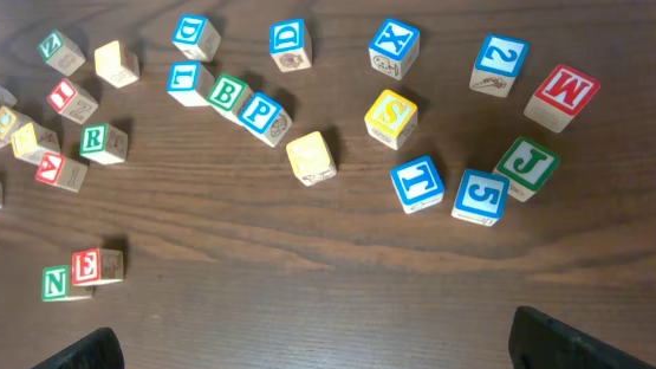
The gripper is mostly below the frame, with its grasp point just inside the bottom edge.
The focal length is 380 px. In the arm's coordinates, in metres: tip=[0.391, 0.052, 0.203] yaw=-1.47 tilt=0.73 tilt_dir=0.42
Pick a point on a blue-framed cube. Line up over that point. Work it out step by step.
Blue-framed cube: pixel (419, 185)
Going straight down, the gripper lands at: (379, 326)
Offset right in the picture ≈ 0.035 m
Offset up in the picture ≈ 0.098 m
Picture right, in the arm's axes = (cos(yaw), sin(yaw)) = (cos(-1.47), sin(-1.47)) = (0.101, -0.995)
Picture up, in the arm's axes = (-sin(yaw), cos(yaw)) = (0.995, 0.101)
Move = offset right · picture right + offset up · picture up = 0.035 · (0.101, -0.995) + 0.098 · (0.995, 0.101) = (0.101, -0.025) m
New position = tip + move = (0.391, 0.052) + (0.101, -0.025) = (0.492, 0.027) m
Length of the move = √(0.101² + (-0.025)²) = 0.104 m
Lined up before moving (within 0.02 m)? 0.104 ≥ 0.02, so no
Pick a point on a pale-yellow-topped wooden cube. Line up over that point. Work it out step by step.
Pale-yellow-topped wooden cube: pixel (116, 63)
Going straight down, the gripper lands at: (379, 326)
Offset right in the picture ≈ -0.243 m
Offset up in the picture ≈ 0.249 m
Picture right, in the arm's axes = (cos(yaw), sin(yaw)) = (cos(-1.47), sin(-1.47)) = (0.101, -0.995)
Picture up, in the arm's axes = (-sin(yaw), cos(yaw)) = (0.995, 0.101)
Move = offset right · picture right + offset up · picture up = -0.243 · (0.101, -0.995) + 0.249 · (0.995, 0.101) = (0.223, 0.267) m
New position = tip + move = (0.391, 0.052) + (0.223, 0.267) = (0.614, 0.319) m
Length of the move = √(0.223² + 0.267²) = 0.348 m
Lined up before moving (within 0.02 m)? 0.348 ≥ 0.02, so no
